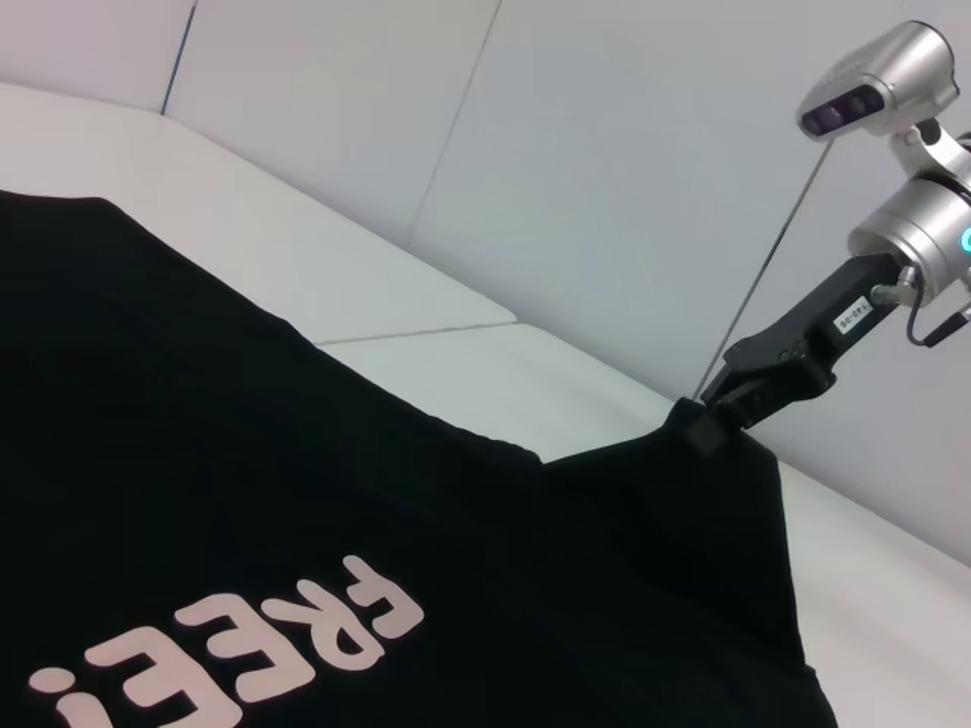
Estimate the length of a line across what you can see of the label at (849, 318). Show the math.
Actual size ~ 2.3 cm
Endpoints: (839, 328), (868, 302)
Size in the image = sqrt((868 - 839)**2 + (328 - 302)**2) = 39 px
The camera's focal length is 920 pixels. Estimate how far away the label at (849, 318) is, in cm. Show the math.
Depth = focal length * actual size / size in the image = 920 * 2.3 / 39 = 54.3 cm
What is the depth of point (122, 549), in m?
0.362
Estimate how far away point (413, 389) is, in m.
0.655
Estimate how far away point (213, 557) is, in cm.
37.9
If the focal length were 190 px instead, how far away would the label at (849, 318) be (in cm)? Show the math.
Depth = focal length * actual size / size in the image = 190 * 2.3 / 39 = 11.2 cm
